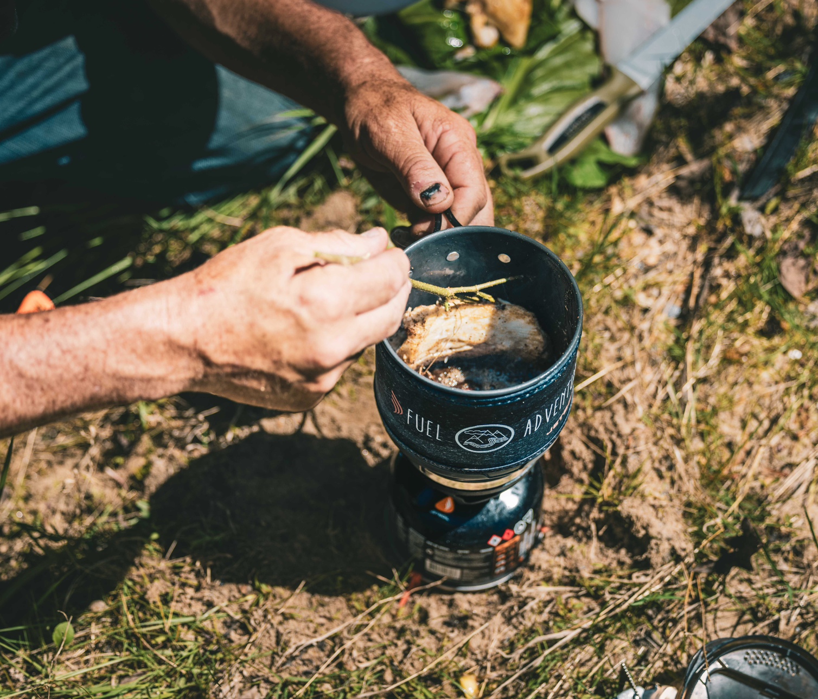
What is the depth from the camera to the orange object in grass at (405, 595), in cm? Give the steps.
Edge pixels: (415, 571), (401, 607)
True size parallel to the image plane ≈ 16.1 cm
Size in the image = sqrt((415 - 401)^2 + (607 - 571)^2) = 39 px
Focal length ≈ 580 px
Depth = focal length * true size / size in the image = 580 * 16.1 / 39 = 239.4 cm
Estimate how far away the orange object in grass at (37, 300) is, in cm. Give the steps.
Edge pixels: (16, 312), (54, 306)
True size parallel to the image plane ≈ 12.5 cm
Size in the image = sqrt((54 - 16)^2 + (312 - 306)^2) = 38 px
Depth = focal length * true size / size in the image = 580 * 12.5 / 38 = 190.8 cm
